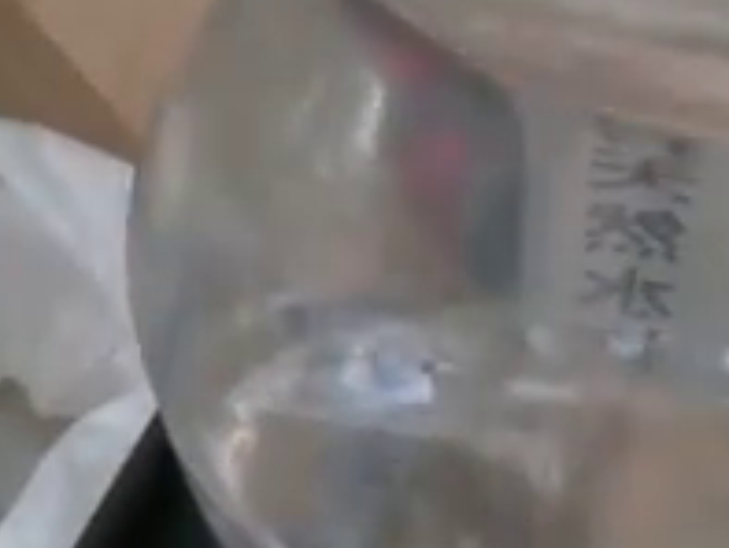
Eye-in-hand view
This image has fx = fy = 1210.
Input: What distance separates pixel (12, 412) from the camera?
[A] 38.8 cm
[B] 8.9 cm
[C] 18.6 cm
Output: [A] 38.8 cm
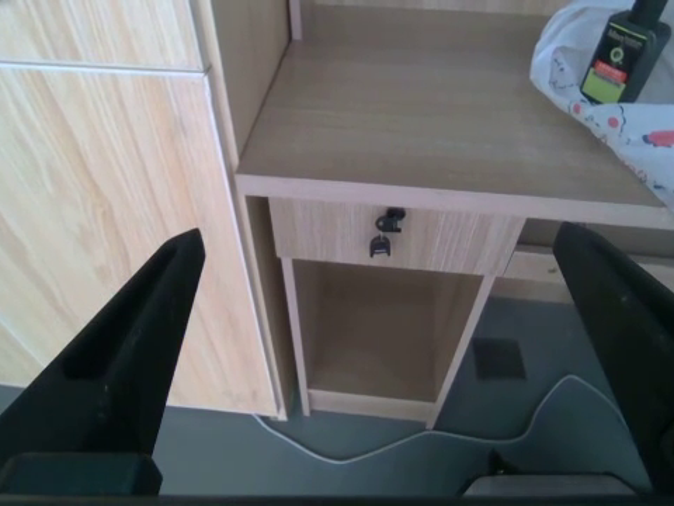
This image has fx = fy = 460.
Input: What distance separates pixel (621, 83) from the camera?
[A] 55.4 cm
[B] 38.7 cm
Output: [A] 55.4 cm
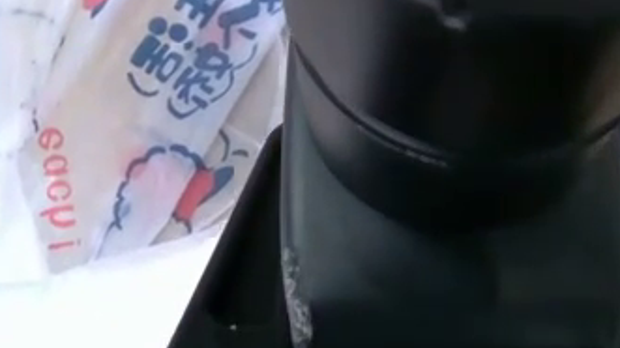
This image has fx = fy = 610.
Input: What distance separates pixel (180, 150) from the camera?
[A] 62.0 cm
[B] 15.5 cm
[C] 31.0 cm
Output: [C] 31.0 cm
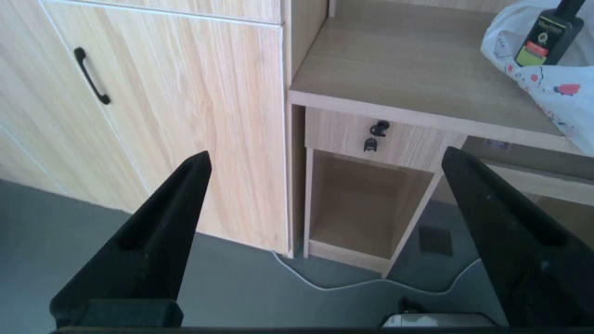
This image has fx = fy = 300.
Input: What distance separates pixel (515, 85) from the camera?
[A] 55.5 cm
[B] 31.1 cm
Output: [A] 55.5 cm
